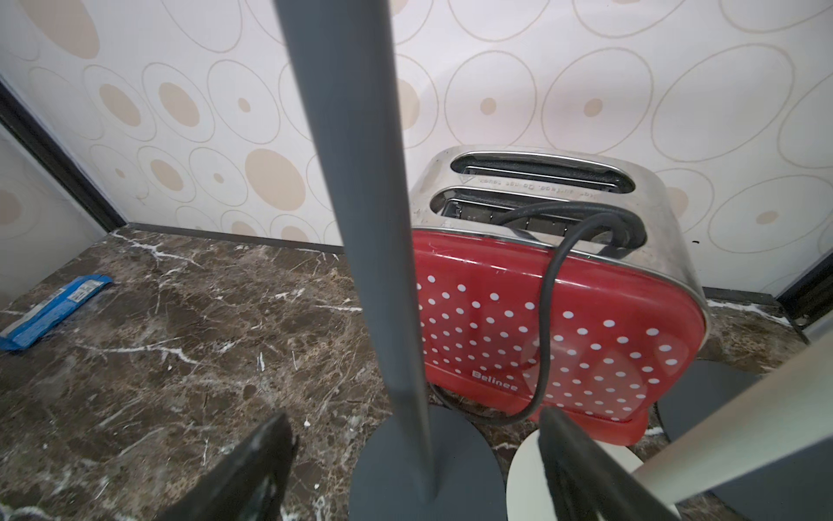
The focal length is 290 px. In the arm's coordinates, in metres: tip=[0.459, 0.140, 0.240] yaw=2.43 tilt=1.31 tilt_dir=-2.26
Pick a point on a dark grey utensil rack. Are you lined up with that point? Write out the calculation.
Dark grey utensil rack: pixel (360, 203)
Going straight down, the gripper lands: below the image
Offset right in the image ≈ -0.008 m
Offset up in the image ≈ 0.017 m
Image right, in the arm's axes = (cos(yaw), sin(yaw)) = (cos(2.43), sin(2.43)) = (-0.757, 0.653)
Image up, in the arm's axes = (-sin(yaw), cos(yaw)) = (-0.653, -0.757)
Move = offset right · image right + offset up · image up = -0.008 · (-0.757, 0.653) + 0.017 · (-0.653, -0.757) = (-0.005, -0.018) m
New position = tip + move = (0.459, 0.140) + (-0.005, -0.018) = (0.454, 0.122) m
Distance to move = √((-0.005)² + (-0.018)²) = 0.019 m
Lined up (within 0.02 m)? 0.019 < 0.02, so yes
